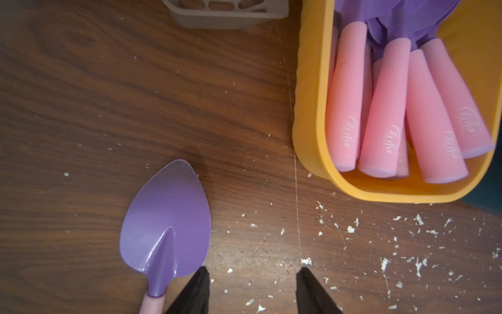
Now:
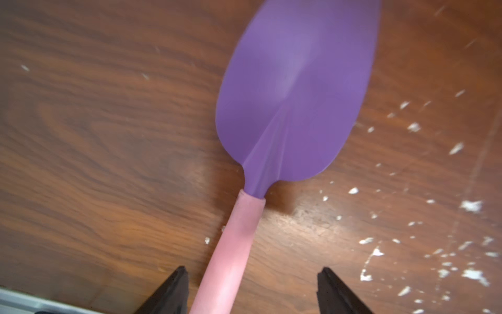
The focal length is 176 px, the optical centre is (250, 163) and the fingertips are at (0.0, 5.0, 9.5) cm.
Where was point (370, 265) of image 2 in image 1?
out of view
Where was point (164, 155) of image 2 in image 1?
[84, 279]
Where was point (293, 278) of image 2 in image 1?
out of view
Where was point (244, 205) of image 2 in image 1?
[146, 305]
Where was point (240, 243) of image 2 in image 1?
out of view
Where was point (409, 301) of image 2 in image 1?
out of view
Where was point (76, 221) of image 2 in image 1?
out of view
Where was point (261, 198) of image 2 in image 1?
[160, 295]
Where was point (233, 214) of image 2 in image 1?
[140, 313]
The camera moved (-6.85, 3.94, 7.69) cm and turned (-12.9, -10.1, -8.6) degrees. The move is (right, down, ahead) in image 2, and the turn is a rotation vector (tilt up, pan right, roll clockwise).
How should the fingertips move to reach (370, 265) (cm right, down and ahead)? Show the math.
Match in image 1: out of view, so can't triangulate
Depth by eye ~ 13.6 cm
Right of the camera ~ 9.3 cm
Down from the camera ~ 7.4 cm
Offset = (right, down, depth) - fingertips = (9.3, 7.4, 13.6) - (0.0, 5.0, 9.5) = (9.3, 2.4, 4.1) cm
Is that point where the fingertips would close? no
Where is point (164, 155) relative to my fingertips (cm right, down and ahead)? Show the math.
Match in image 1: (84, 279)
Lens distortion: small, but non-square pixels can throw off triangulation
Depth by eye ~ 11.0 cm
Right of the camera = (x - centre x) * depth / focal length = (164 - 250) * 11.0 / 176 = -5.4 cm
Down from the camera = (y - centre y) * depth / focal length = (155 - 163) * 11.0 / 176 = -0.5 cm
Offset = (right, down, depth) - fingertips = (-5.4, -0.5, 11.0) - (0.0, 5.0, 9.5) = (-5.4, -5.5, 1.5) cm
Is that point where the fingertips would close? no
